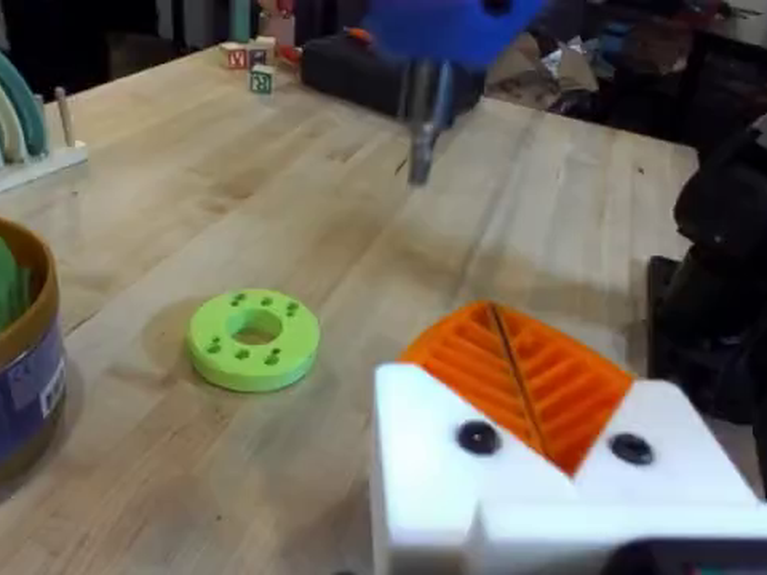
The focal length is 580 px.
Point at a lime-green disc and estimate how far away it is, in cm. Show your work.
Position in the image: (254, 333)
Endpoints: (187, 341), (318, 341)
Span in the image = 318 - 187 = 131 px
True span ≈ 8.5 cm
Distance from the camera = focal length * true span / span in the image = 580 * 8.5 / 131 = 37.6 cm
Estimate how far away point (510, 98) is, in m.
1.56
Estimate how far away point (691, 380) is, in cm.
41.9
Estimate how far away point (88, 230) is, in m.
0.50
